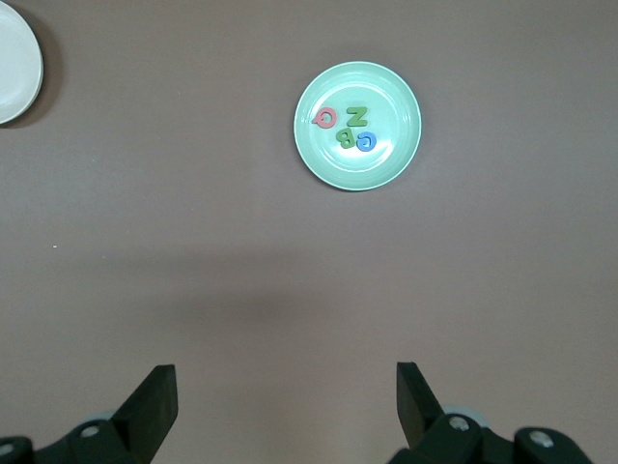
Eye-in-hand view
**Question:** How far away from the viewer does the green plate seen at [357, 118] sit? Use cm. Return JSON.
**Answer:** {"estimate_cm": 59.8}

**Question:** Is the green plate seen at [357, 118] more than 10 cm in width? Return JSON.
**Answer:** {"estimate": true}

